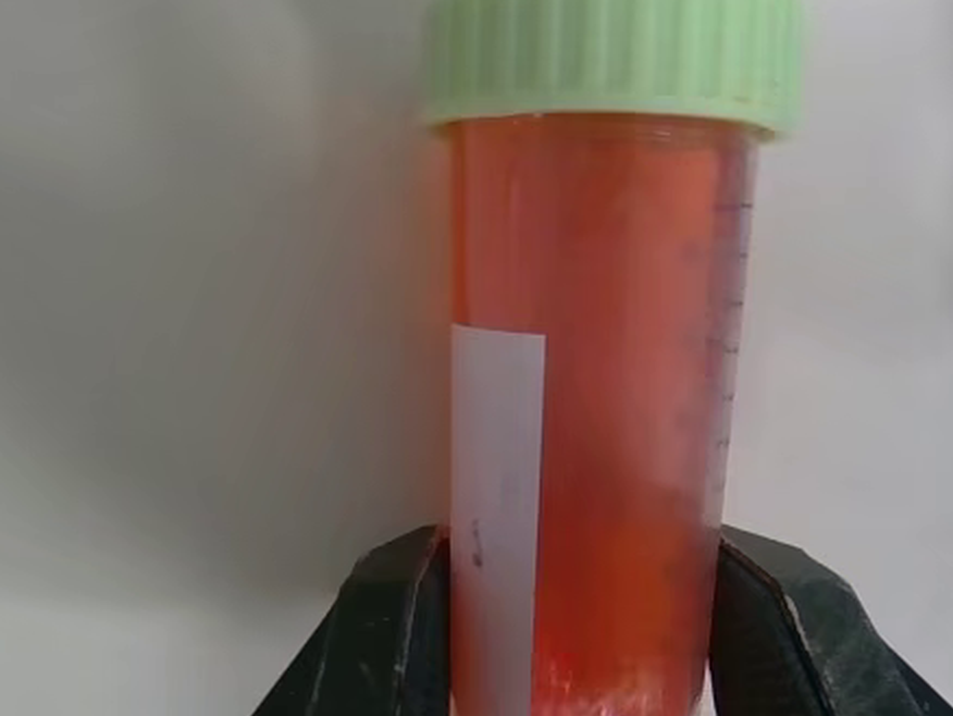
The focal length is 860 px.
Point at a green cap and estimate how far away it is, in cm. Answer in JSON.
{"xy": [527, 33], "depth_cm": 6.9}
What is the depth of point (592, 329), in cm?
7.6
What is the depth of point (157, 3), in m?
0.080
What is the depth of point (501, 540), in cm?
8.5
